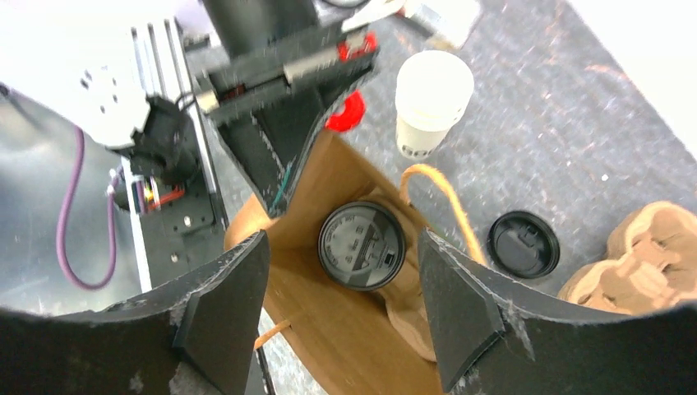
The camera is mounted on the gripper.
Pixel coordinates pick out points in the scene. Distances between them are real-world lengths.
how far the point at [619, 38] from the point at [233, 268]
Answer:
787 millimeters.
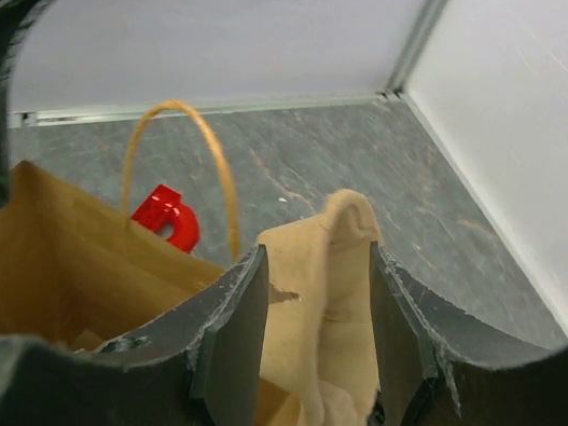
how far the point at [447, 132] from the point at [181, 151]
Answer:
467 millimeters.
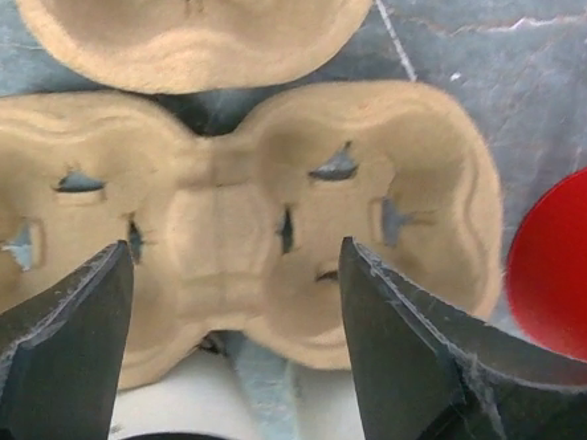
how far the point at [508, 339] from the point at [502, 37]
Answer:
205 millimeters.
